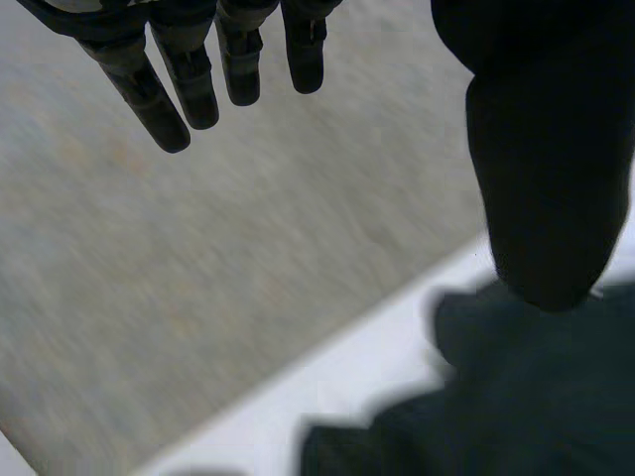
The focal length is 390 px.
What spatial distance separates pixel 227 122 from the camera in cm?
57.2

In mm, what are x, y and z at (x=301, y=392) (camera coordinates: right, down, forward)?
(-24, 208, 534)

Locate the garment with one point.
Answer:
(516, 398)

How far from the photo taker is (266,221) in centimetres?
59.8

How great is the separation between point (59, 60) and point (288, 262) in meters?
0.415

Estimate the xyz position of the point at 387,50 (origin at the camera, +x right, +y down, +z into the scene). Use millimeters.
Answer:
(112, -311, 629)

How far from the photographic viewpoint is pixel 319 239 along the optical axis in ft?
2.045

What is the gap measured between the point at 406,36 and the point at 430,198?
0.271 metres

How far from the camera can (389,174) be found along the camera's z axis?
0.648 m

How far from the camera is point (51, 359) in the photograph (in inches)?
21.08

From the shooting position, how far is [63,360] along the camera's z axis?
1.770 feet

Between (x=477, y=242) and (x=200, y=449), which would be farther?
(x=477, y=242)

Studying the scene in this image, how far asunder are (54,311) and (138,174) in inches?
8.75

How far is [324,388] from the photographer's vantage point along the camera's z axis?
1.682 ft

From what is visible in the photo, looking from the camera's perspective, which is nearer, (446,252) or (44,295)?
(44,295)

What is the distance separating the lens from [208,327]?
587mm

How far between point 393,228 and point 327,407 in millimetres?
313
